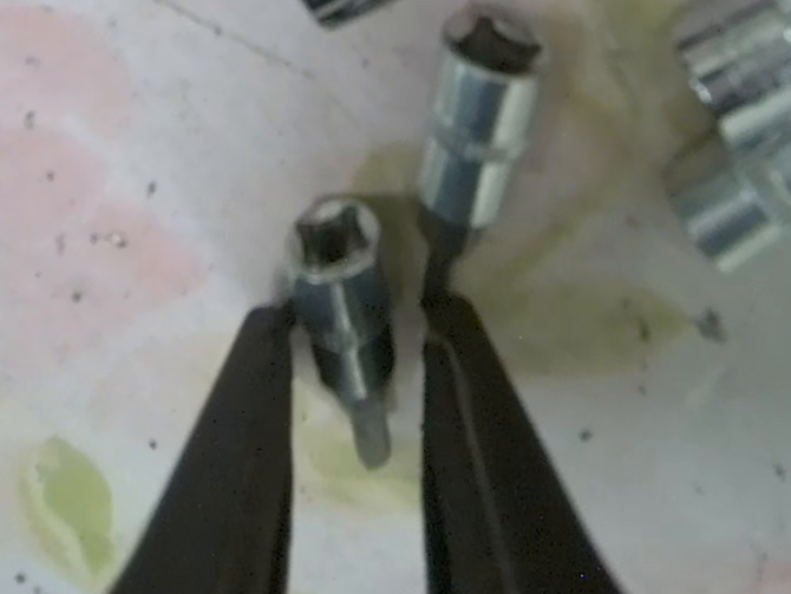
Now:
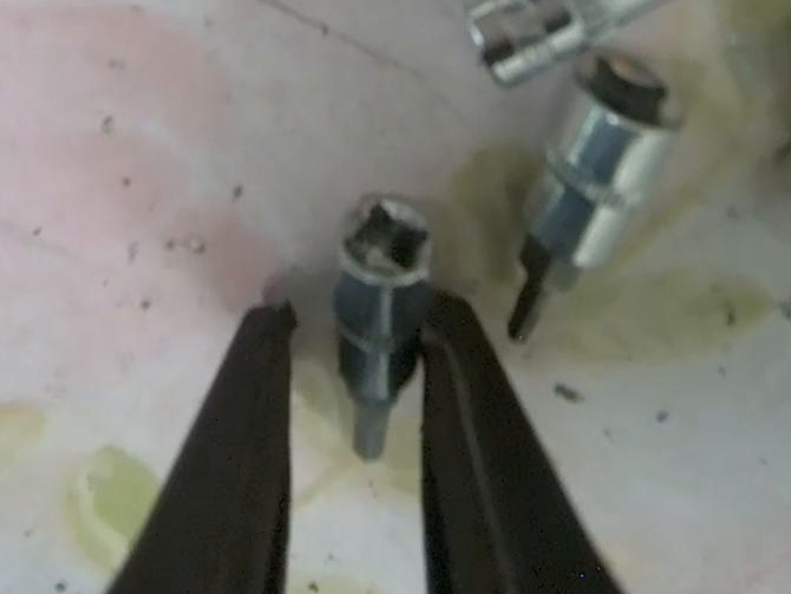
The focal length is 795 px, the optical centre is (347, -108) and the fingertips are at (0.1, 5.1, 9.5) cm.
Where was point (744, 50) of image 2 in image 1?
[626, 54]
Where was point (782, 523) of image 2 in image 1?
[725, 559]
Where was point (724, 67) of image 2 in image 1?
[606, 71]
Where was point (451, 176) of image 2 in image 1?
[351, 175]
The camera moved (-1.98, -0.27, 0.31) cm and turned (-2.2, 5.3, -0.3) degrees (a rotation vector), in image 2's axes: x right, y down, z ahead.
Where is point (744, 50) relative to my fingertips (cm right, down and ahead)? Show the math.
Same point in image 1: (626, 54)
Lens distortion: small
Corrected for the turn = (626, 54) rotated by (2.2, -5.3, 0.3) degrees = (543, 20)
Parallax in x = 543 - 744 = -201 px
Pixels from centre = 543 - 347 = 196 px
Depth = (focal length * move right - pixels from centre * move ahead) / parallax = (795 * (-1.98) - 196 * 0.31) / (-201) = (-1574.1 - 60.76) / (-201) = -1634.86 / (-201) = 8.1 cm
Right of the camera = (x - centre x) * depth / focal length = (744 - 347) * 8.1 / 795 = 4.0 cm
Down from the camera = (y - centre y) * depth / focal length = (50 - (-108)) * 8.1 / 795 = 1.6 cm
Offset = (right, down, depth) - fingertips = (4.0, 1.6, 8.1) - (0.1, 5.1, 9.5) = (3.9, -3.5, -1.4) cm
If I closed now, would that point be between the fingertips? no
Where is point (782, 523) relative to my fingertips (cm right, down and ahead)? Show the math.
Same point in image 1: (725, 559)
Lens distortion: small
Corrected for the turn = (725, 559) rotated by (2.2, -5.3, 0.3) degrees = (626, 487)
Parallax in x = 626 - 782 = -156 px
Pixels from centre = 626 - 347 = 279 px
Depth = (focal length * move right - pixels from centre * move ahead) / parallax = (795 * (-1.98) - 279 * 0.31) / (-156) = (-1574.1 - 86.49) / (-156) = -1660.59 / (-156) = 10.6 cm
Right of the camera ≈ 5.8 cm
Down from the camera ≈ 7.9 cm
Offset = (right, down, depth) - fingertips = (5.8, 7.9, 10.6) - (0.1, 5.1, 9.5) = (5.7, 2.8, 1.1) cm
If I closed now, would that point be between the fingertips? no
